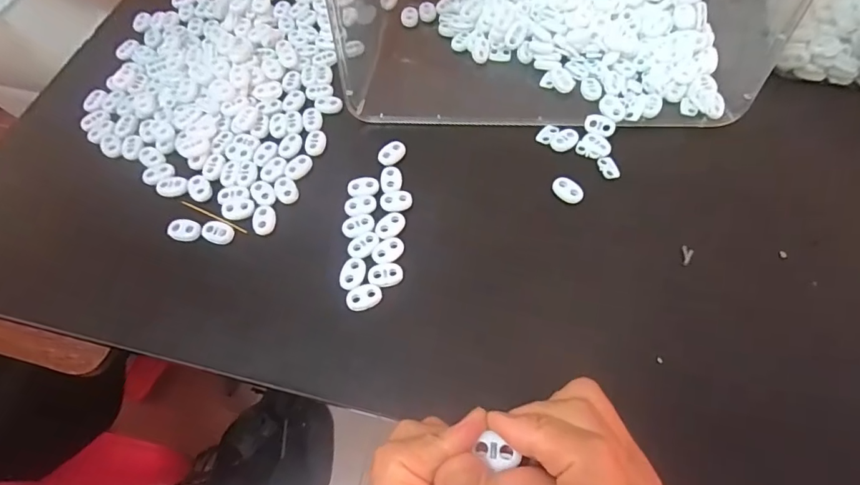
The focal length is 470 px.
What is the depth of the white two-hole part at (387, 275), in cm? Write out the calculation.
Opposite edges: (367, 277), (403, 273)
Physical size ≈ 2.4 cm
Size in pixels = √((403 - 367)² + (277 - 273)²) = 36 px
Distance from the camera = focal length · physical size / size in pixels = 470 · 2.4 / 36 = 31.3 cm
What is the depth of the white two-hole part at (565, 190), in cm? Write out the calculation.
Opposite edges: (552, 190), (583, 190)
Physical size ≈ 2.2 cm
Size in pixels = 583 - 552 = 31 px
Distance from the camera = focal length · physical size / size in pixels = 470 · 2.2 / 31 = 33.4 cm
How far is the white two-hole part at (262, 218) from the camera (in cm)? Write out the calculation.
Opposite edges: (264, 205), (264, 236)
Physical size ≈ 2.2 cm
Size in pixels = 236 - 205 = 31 px
Distance from the camera = focal length · physical size / size in pixels = 470 · 2.2 / 31 = 33.4 cm
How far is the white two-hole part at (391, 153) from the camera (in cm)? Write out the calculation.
Opposite edges: (378, 153), (405, 153)
Physical size ≈ 2.1 cm
Size in pixels = 405 - 378 = 27 px
Distance from the camera = focal length · physical size / size in pixels = 470 · 2.1 / 27 = 36.6 cm
